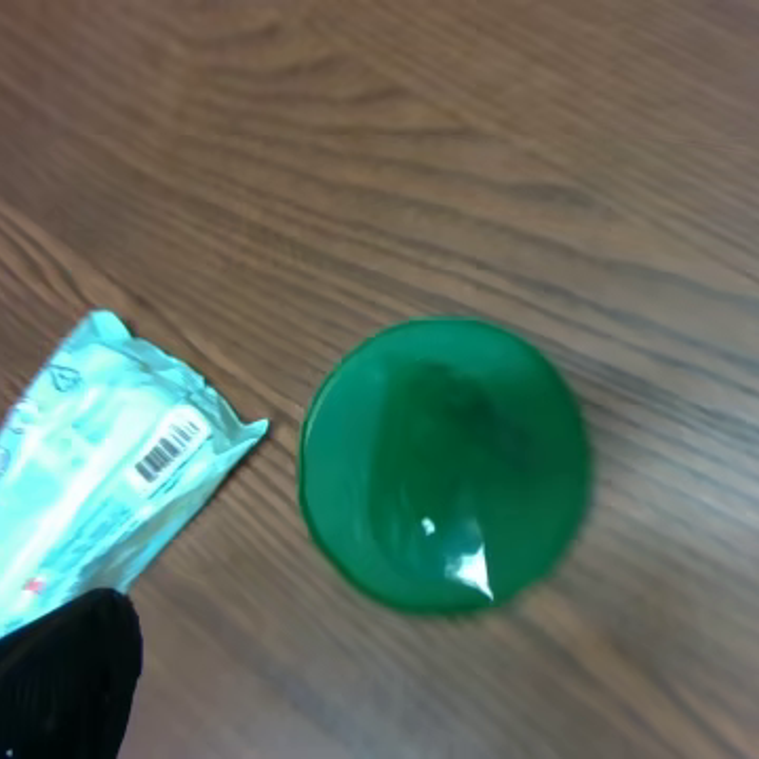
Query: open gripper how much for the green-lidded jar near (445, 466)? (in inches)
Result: ~2.5 in
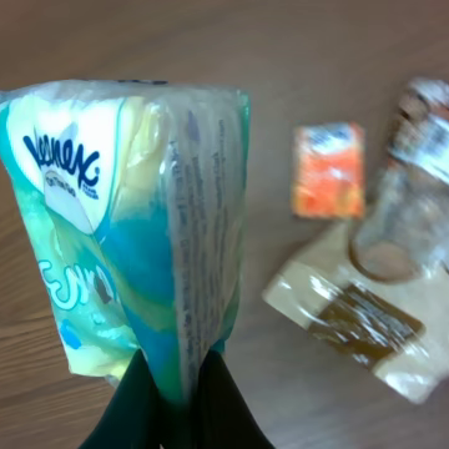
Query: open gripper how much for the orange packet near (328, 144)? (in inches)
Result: ~2.0 in
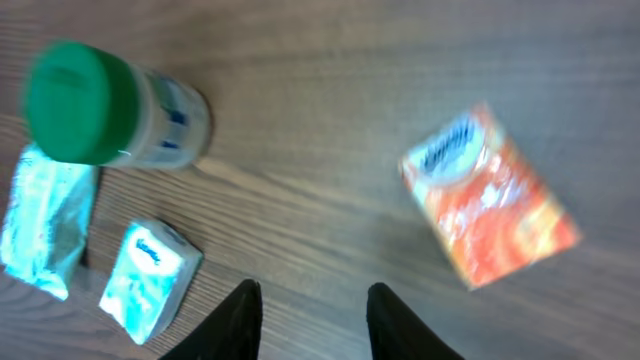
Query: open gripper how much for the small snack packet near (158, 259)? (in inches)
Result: ~2.1 in
